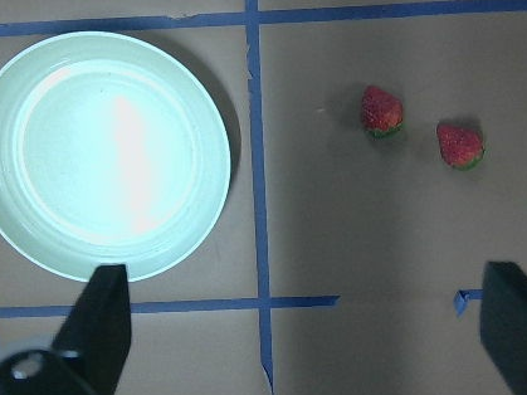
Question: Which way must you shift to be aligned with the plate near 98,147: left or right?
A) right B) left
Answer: B

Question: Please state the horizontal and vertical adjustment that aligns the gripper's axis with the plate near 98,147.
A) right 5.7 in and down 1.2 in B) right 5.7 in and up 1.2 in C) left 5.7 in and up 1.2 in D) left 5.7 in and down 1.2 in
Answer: D

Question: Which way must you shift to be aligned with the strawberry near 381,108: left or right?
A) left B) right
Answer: B

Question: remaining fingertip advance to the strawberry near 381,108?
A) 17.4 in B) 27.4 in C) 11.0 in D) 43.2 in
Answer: C

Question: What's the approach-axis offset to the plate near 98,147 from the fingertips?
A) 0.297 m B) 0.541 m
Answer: A

